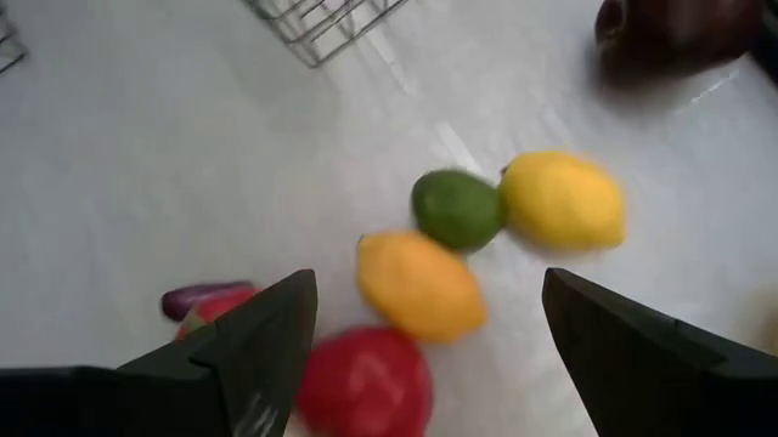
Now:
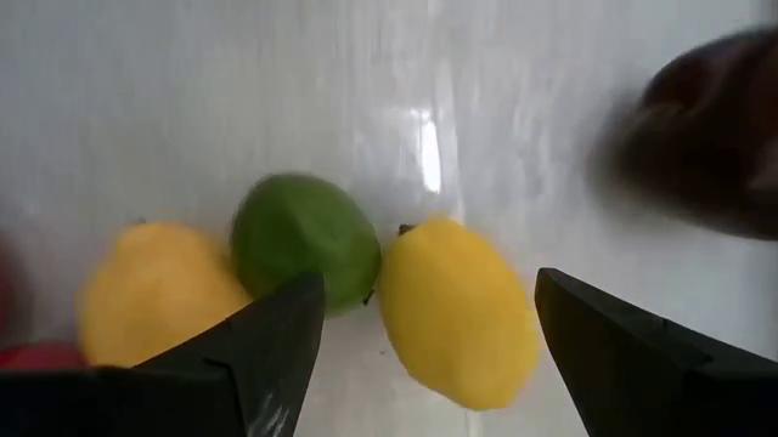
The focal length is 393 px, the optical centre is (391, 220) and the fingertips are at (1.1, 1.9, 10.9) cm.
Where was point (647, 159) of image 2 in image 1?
[618, 63]
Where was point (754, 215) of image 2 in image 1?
[690, 58]
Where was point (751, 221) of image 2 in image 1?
[692, 61]
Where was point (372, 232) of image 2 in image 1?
[488, 186]
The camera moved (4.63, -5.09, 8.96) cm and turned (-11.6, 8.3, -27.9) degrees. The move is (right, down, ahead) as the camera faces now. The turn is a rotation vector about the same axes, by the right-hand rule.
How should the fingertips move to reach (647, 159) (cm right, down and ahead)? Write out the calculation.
In image 1: (618, 63)
Lens distortion: small
Corrected for the turn = (618, 63) rotated by (11.6, -8.3, 27.9) degrees = (626, 99)
Shift in y = 99 - 159 = -60 px
Pixels from centre = 99 - 220 = -121 px
Depth = (focal length * move down - pixels from centre * move ahead) / shift = (393 * (-5.09) - (-121) * 8.96) / (-60) = (-2000.37 - (-1084.16)) / (-60) = -916.21 / (-60) = 15.3 cm
Right of the camera = (x - centre x) * depth / focal length = (647 - 391) * 15.3 / 393 = 10.0 cm
Down from the camera = (y - centre y) * depth / focal length = (159 - 220) * 15.3 / 393 = -2.4 cm
From the fingertips = (right, down, depth) - fingertips = (10.0, -2.4, 15.3) - (1.1, 1.9, 10.9) = (8.9, -4.3, 4.4) cm
Between the fingers? no
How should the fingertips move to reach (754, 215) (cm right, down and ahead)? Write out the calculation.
In image 1: (690, 58)
Lens distortion: small
Corrected for the turn = (690, 58) rotated by (11.6, -8.3, 27.9) degrees = (681, 129)
Shift in y = 129 - 215 = -86 px
Pixels from centre = 129 - 220 = -91 px
Depth = (focal length * move down - pixels from centre * move ahead) / shift = (393 * (-5.09) - (-91) * 8.96) / (-86) = (-2000.37 - (-815.36)) / (-86) = -1185.01 / (-86) = 13.8 cm
Right of the camera = (x - centre x) * depth / focal length = (754 - 391) * 13.8 / 393 = 12.7 cm
Down from the camera = (y - centre y) * depth / focal length = (215 - 220) * 13.8 / 393 = -0.2 cm
From the fingertips = (right, down, depth) - fingertips = (12.7, -0.2, 13.8) - (1.1, 1.9, 10.9) = (11.6, -2.1, 2.9) cm
Between the fingers? no
